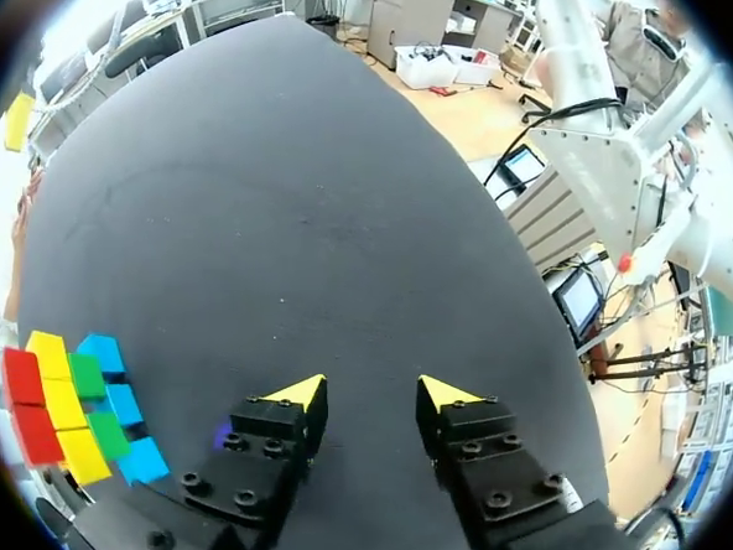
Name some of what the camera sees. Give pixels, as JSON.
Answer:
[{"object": "purple cube", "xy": [221, 435]}]

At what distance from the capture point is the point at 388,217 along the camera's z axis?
18.3 cm

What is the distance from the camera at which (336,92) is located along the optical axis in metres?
0.227

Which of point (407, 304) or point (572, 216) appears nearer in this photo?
point (407, 304)

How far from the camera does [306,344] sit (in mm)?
152

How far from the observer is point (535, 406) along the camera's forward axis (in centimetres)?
14.7

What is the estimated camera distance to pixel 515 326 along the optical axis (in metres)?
0.166

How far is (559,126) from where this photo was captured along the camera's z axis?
0.287 meters

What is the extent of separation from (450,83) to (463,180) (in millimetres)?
1842

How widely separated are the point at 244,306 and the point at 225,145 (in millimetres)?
155

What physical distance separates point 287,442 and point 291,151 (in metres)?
0.206

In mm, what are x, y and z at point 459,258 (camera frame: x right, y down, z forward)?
(67, -12, 178)

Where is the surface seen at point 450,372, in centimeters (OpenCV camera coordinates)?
(5.4, 6.2, 15.3)

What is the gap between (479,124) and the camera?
1336 millimetres

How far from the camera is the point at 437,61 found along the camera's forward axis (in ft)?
3.994

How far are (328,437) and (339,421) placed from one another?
0.043 feet

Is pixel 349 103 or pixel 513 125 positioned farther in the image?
pixel 513 125

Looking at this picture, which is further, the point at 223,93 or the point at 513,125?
the point at 513,125
